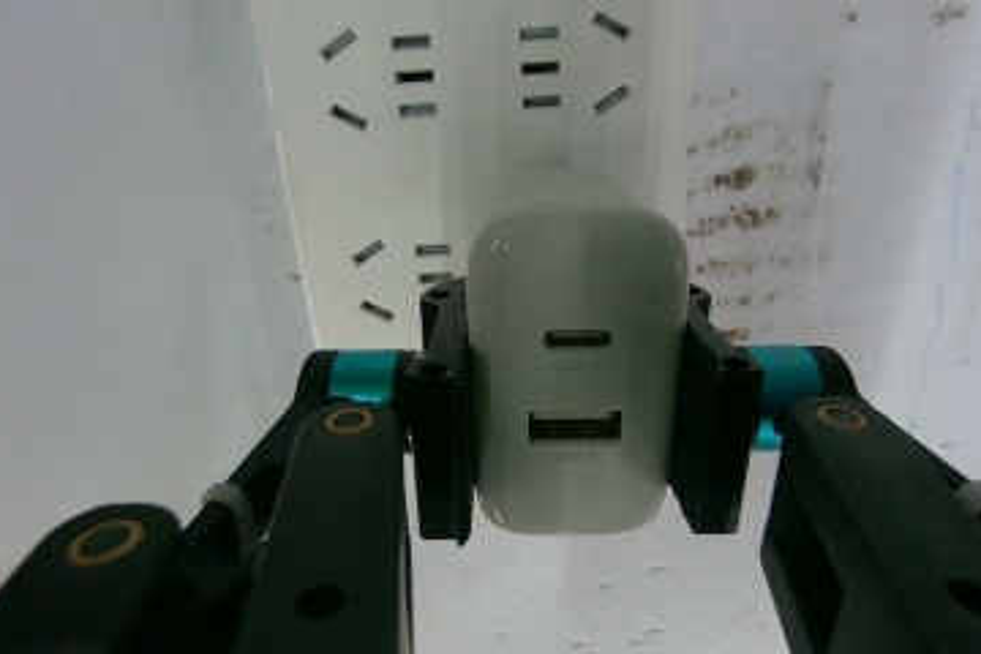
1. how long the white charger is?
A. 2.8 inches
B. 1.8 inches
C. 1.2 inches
A.
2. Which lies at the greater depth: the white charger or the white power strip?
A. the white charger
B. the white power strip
B.
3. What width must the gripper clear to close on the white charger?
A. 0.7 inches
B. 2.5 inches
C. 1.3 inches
C.
